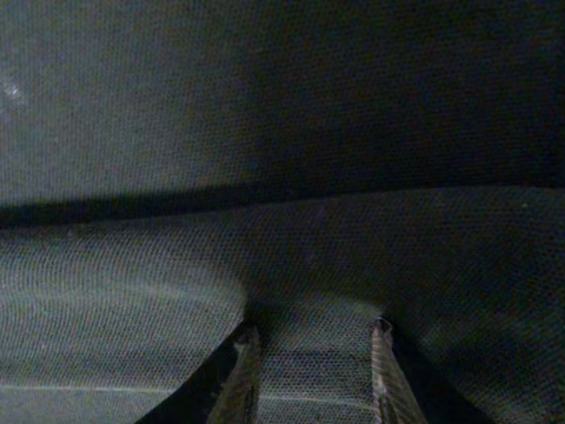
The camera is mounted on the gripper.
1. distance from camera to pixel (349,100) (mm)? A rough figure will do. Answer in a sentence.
From where the picture was taken, pixel (349,100) is about 85 mm away.
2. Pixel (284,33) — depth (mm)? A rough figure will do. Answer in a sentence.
Seen from the camera, pixel (284,33) lies at a depth of 84 mm.
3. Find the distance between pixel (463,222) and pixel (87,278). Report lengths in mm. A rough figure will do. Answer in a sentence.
The distance of pixel (463,222) from pixel (87,278) is about 90 mm.
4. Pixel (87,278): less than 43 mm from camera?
No.
